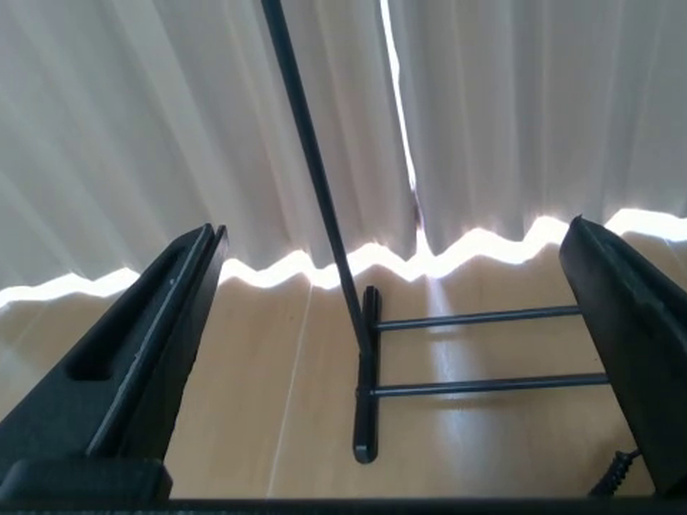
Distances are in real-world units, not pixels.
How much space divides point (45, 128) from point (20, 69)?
12.5 cm

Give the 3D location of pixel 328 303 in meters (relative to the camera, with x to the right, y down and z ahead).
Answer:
(-0.034, 0.103, 1.058)

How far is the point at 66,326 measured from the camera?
1.23 metres

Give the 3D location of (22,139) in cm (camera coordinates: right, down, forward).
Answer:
(-69.6, -25.6, 103.3)

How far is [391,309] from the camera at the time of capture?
1.01 m

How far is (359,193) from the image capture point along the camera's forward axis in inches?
41.69

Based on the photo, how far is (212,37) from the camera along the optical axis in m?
0.84

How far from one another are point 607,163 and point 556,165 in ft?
0.31

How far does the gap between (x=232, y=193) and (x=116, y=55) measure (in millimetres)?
345

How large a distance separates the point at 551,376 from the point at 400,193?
0.47 m

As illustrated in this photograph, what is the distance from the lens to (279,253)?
118.9cm

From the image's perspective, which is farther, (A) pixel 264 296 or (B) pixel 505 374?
(A) pixel 264 296

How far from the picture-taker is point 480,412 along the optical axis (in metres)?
0.80

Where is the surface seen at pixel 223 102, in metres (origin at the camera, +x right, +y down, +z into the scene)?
(-0.233, -0.303, 0.920)

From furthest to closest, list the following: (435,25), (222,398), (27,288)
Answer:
1. (27,288)
2. (222,398)
3. (435,25)

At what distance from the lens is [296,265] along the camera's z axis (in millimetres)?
1174

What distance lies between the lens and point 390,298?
102.7 centimetres

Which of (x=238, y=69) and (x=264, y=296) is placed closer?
(x=238, y=69)

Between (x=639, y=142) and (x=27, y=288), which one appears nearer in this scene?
(x=639, y=142)

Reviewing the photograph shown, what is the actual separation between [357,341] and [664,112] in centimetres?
72.8

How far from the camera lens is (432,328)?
3.082ft

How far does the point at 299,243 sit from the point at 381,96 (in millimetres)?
444

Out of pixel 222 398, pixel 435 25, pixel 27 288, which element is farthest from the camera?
pixel 27 288
